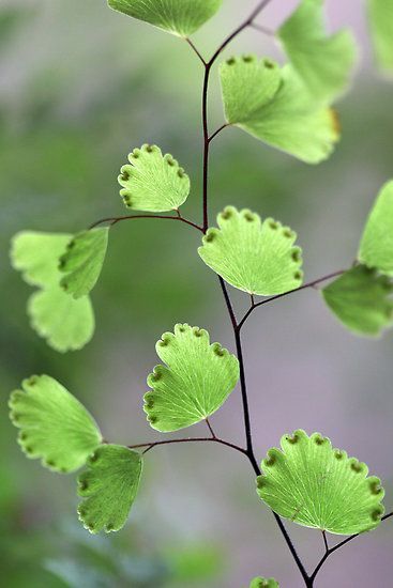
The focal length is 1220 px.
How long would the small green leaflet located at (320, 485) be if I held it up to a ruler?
~1.4 cm

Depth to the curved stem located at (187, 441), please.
~13.3 cm

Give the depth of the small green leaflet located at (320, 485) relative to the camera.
~12.9 cm

